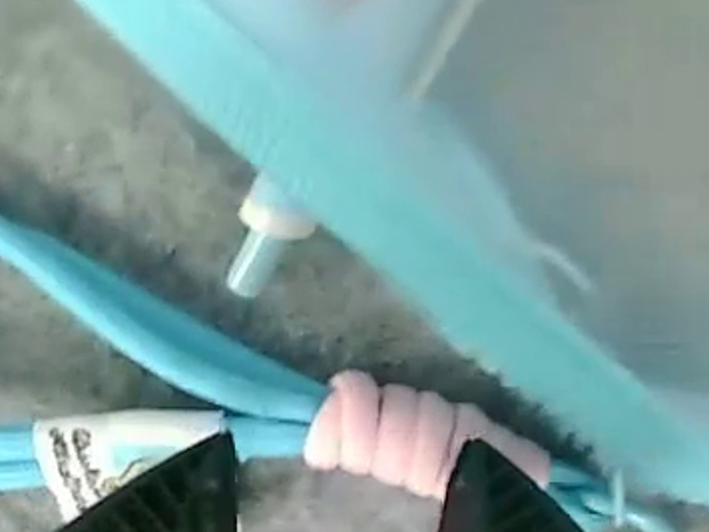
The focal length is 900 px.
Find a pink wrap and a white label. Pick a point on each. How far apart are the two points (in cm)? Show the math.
Pink wrap: at (399, 433), depth ≈ 13.8 cm
White label: at (124, 441), depth ≈ 14.6 cm
Difference across the image ≈ 4.4 cm
Depth difference = 14.6 - 13.8 = 0.8 cm
Straight-line distance = √(difference across the image² + depth difference²) = √(4.4² + 0.8²) = 4.5 cm
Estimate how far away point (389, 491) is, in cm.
14.6
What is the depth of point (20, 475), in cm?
15.6
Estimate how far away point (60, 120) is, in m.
0.145
